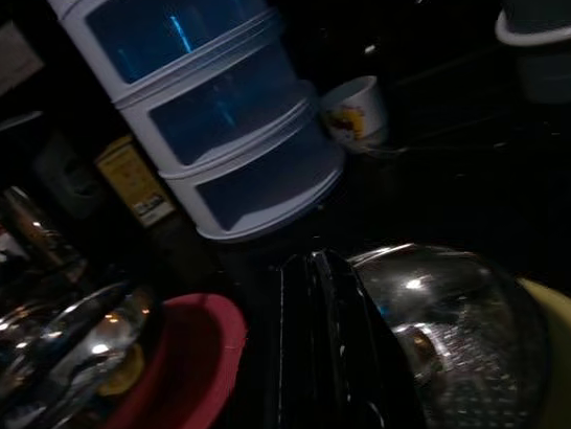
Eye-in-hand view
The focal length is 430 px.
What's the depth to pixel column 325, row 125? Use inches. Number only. 23.2
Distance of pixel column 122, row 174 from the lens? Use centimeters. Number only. 70.6
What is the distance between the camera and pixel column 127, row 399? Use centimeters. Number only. 29.7
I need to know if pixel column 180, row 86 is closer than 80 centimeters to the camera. Yep
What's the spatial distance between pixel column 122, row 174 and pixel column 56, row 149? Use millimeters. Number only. 105
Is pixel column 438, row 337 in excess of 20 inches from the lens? Nope
